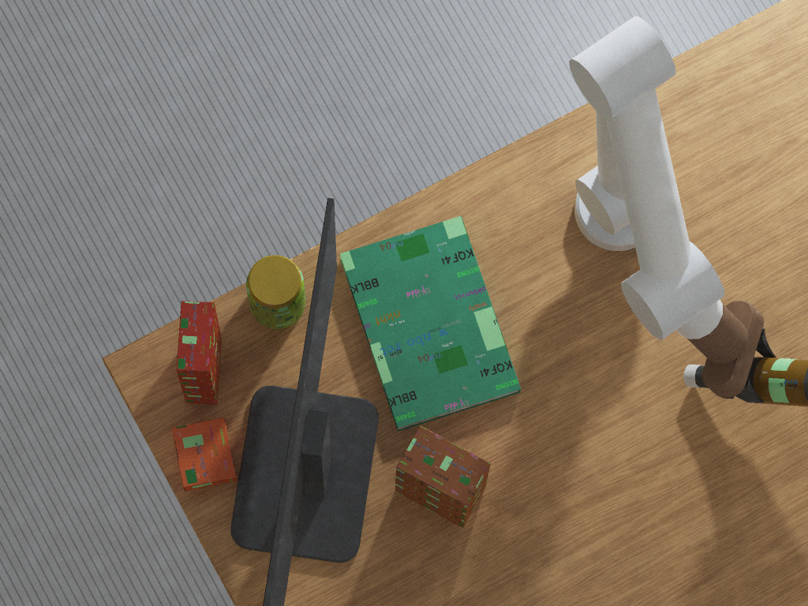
Using depth, how far is the book at column 429, row 323 from the spot at pixel column 702, row 416? Tell me briefly.
=> Just about 0.38 m.
Let me know the depth of the spot at pixel column 340, row 479. Answer in a sentence.
=> It's about 3.71 m away.
the depth at the monitor at column 313, row 455? Tell me briefly.
=> 3.45 m.
I'm trying to figure out if the spot at pixel column 44, row 31 or the spot at pixel column 702, row 416 is closer to the camera. Which? Answer in a sentence.
=> The spot at pixel column 702, row 416 is nearer the lens.
Quick one: depth of the book at column 429, row 323? Tell me briefly.
=> 3.75 m from the camera.
Can you tell how far the box at column 441, row 476 is from the camera? Answer in a sentence.
=> I'd say 3.56 m.
I need the actual distance from the monitor at column 313, row 455 to the box at column 441, row 476, not the on-screen one. Tell me briefly.
=> ~0.19 m
